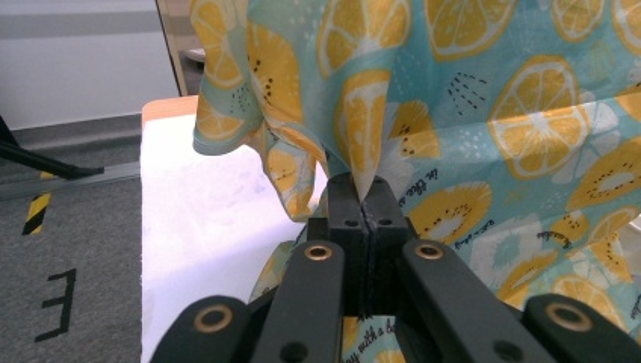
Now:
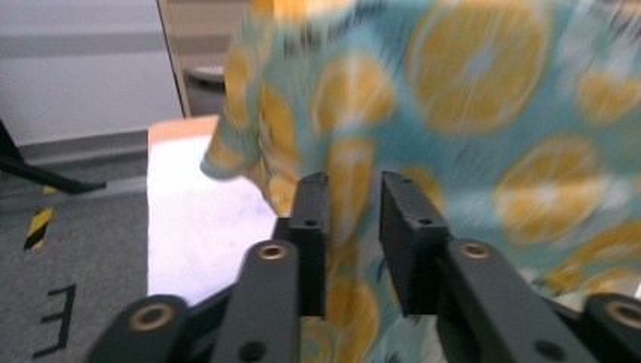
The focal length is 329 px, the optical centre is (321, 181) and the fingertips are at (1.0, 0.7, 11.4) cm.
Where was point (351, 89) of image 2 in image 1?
[363, 15]
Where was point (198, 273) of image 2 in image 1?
[194, 252]
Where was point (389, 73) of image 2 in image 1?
out of view
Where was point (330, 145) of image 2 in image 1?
[343, 85]
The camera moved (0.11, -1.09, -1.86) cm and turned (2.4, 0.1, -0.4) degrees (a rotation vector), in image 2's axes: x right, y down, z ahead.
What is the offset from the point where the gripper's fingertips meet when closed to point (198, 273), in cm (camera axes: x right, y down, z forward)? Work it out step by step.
In image 1: (194, 252)
Lens distortion: small
Corrected for the turn = (194, 252) rotated by (-2.4, -0.1, 0.4) degrees = (192, 266)
Shift in y = 266 - 273 = -7 px, too small to triangulate
Depth: about 31.1 cm
Right of the camera = (x - centre x) * depth / focal length = (198 - 321) * 31.1 / 329 = -11.6 cm
Down from the camera = (y - centre y) * depth / focal length = (273 - 181) * 31.1 / 329 = 8.7 cm
Offset = (right, down, depth) - fingertips = (-11.6, 8.7, 31.1) - (1.0, 0.7, 11.4) = (-12.6, 8.0, 19.7) cm
Would the fingertips close on that exact spot? no
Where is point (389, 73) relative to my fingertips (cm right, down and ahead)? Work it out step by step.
In image 1: out of view, so can't triangulate
Depth: about 12.6 cm
Right of the camera = (x - centre x) * depth / focal length = (389 - 321) * 12.6 / 329 = 2.6 cm
Down from the camera = (y - centre y) * depth / focal length = (73 - 181) * 12.6 / 329 = -4.1 cm
Offset = (right, down, depth) - fingertips = (2.6, -4.1, 12.6) - (1.0, 0.7, 11.4) = (1.6, -4.8, 1.2) cm
Would the fingertips close on that exact spot? no
